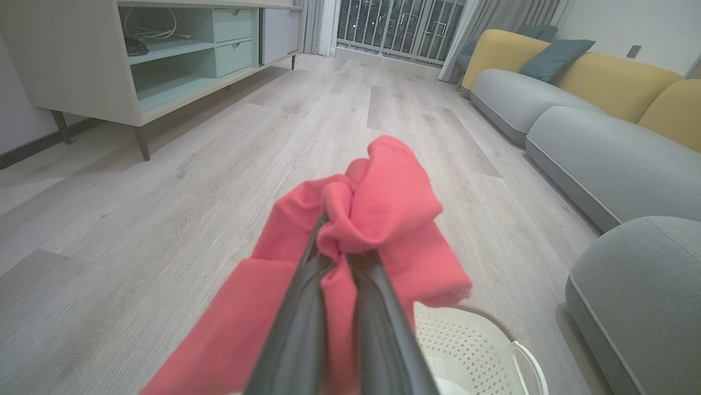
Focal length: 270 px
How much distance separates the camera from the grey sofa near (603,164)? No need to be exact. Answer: 111 cm
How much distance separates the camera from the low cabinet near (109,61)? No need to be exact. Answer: 73 cm
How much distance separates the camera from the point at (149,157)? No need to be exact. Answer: 101 cm
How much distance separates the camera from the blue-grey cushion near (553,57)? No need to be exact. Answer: 236 cm
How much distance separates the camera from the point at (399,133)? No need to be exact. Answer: 170 cm
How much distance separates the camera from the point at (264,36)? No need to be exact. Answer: 168 cm
